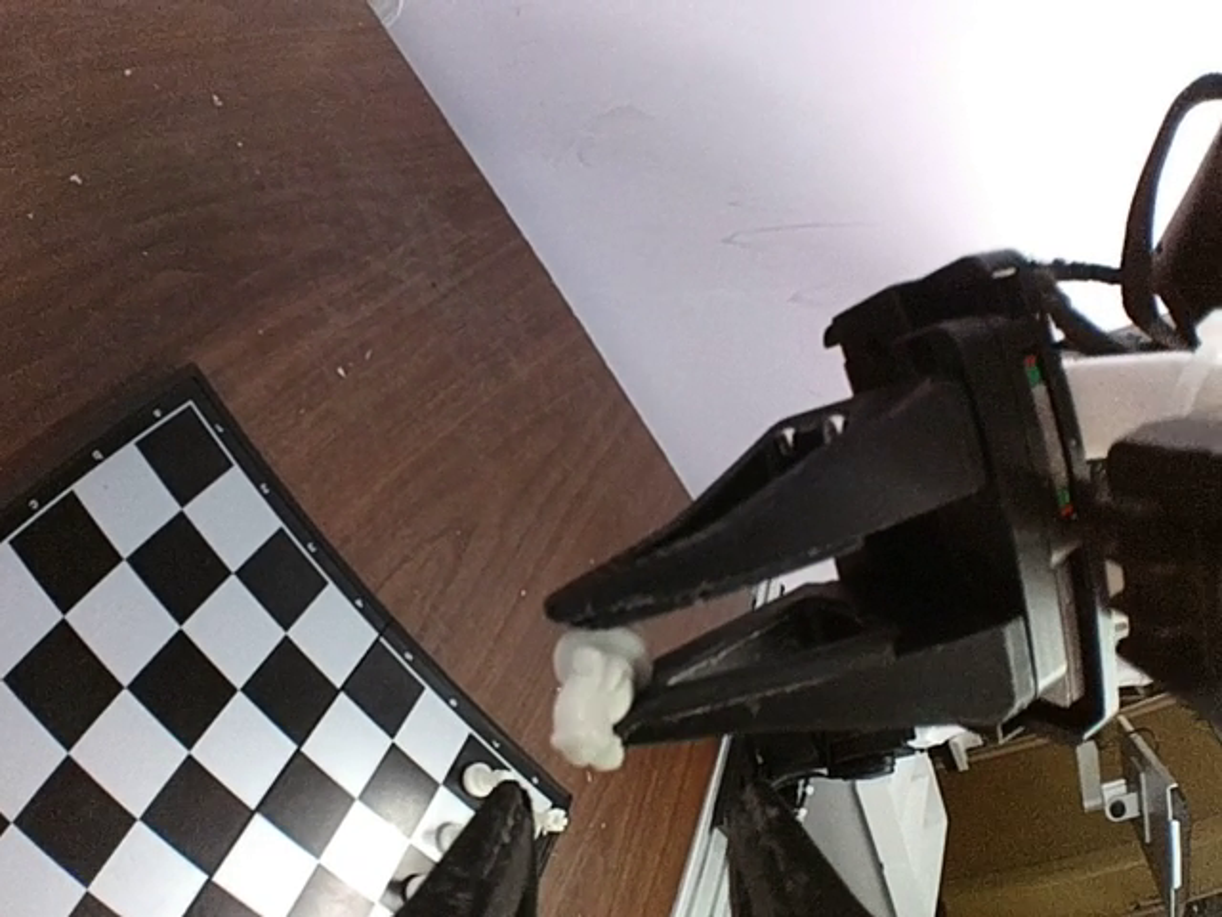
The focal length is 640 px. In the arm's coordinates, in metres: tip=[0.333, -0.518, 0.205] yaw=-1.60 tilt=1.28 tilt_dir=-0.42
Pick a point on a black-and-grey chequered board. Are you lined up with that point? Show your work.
Black-and-grey chequered board: at (231, 744)
Spot straight below the gripper: (241, 811)
Offset right in the picture ≈ -0.009 m
Offset up in the picture ≈ 0.024 m
Picture right, in the arm's axes = (cos(yaw), sin(yaw)) = (cos(-1.60), sin(-1.60)) = (-0.029, -1.000)
Picture up, in the arm's axes = (-sin(yaw), cos(yaw)) = (1.000, -0.029)
Move = offset right · picture right + offset up · picture up = -0.009 · (-0.029, -1.000) + 0.024 · (1.000, -0.029) = (0.024, 0.008) m
Target = tip + move = (0.333, -0.518) + (0.024, 0.008) = (0.357, -0.510) m
Length of the move = √(0.024² + 0.008²) = 0.025 m
Lined up (within 0.02 m)? 0.025 ≥ 0.02, so no
